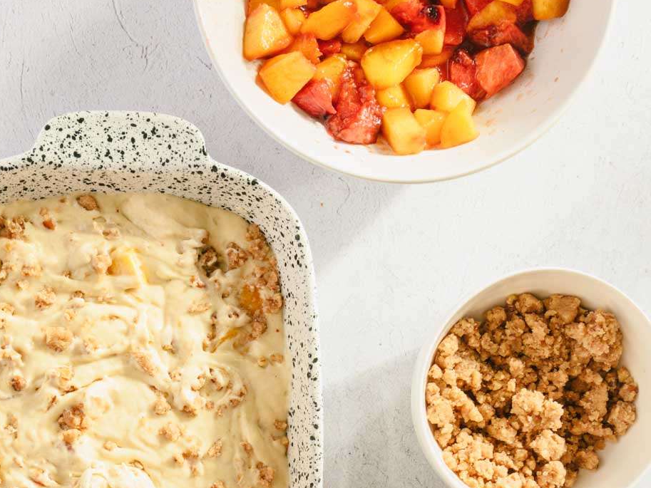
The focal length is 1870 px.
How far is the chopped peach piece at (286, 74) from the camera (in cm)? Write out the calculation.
Endpoints: (303, 54), (267, 93)
Actual size: about 2.6 cm
Size in the image = sqrt((303 - 267)^2 + (93 - 54)^2) = 53 px
Depth = focal length * actual size / size in the image = 1870 * 2.6 / 53 = 91.7 cm
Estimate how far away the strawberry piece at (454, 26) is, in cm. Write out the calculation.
Endpoints: (458, 0), (457, 46)
Actual size: about 2.3 cm
Size in the image = sqrt((458 - 457)^2 + (46 - 0)^2) = 46 px
Depth = focal length * actual size / size in the image = 1870 * 2.3 / 46 = 93.5 cm
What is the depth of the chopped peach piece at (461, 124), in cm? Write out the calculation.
Endpoints: (461, 101), (461, 145)
Actual size: about 2.1 cm
Size in the image = 145 - 101 = 44 px
Depth = focal length * actual size / size in the image = 1870 * 2.1 / 44 = 89.2 cm
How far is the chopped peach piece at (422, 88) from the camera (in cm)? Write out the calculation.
Endpoints: (422, 67), (422, 108)
Actual size: about 2.0 cm
Size in the image = 108 - 67 = 41 px
Depth = focal length * actual size / size in the image = 1870 * 2.0 / 41 = 91.2 cm
